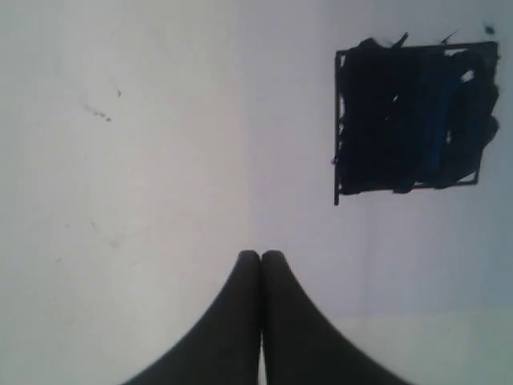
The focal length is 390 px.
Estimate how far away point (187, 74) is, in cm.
20.1
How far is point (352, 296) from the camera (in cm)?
25.8
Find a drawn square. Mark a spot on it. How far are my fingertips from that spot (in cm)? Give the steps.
Where the fingertips would meet: pixel (260, 279), depth: about 12.0 cm
Drawn square: pixel (414, 120), depth: about 21.4 cm
Forward = object depth - fingertip depth = 21.4 - 12.0 = 9.4 cm
Right of the fingertips: about 8.4 cm
Down from the fingertips: about -6.1 cm
Total distance = sqrt(forward^2 + right^2 + down^2) = sqrt(9.4^2 + 8.4^2 + (-6.1)^2) = 14.0 cm
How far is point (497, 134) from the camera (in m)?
0.219
